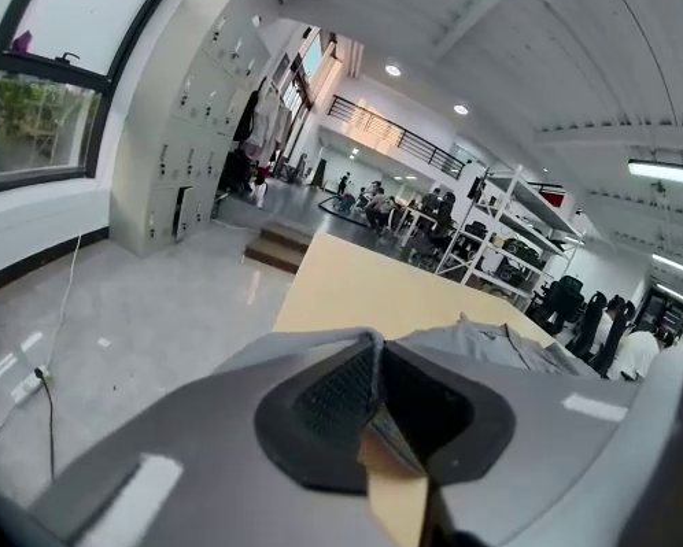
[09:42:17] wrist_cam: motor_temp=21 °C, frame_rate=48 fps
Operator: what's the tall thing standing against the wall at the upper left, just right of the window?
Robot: it's a bank of light-coloured lockers.
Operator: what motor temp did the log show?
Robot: 21 °c
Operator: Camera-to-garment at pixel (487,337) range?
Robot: approximately 0.42m
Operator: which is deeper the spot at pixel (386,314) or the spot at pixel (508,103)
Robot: the spot at pixel (508,103)
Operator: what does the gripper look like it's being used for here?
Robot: it seems to be handling a piece of grey fabric on a table.
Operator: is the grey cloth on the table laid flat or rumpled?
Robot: it's rumpled.
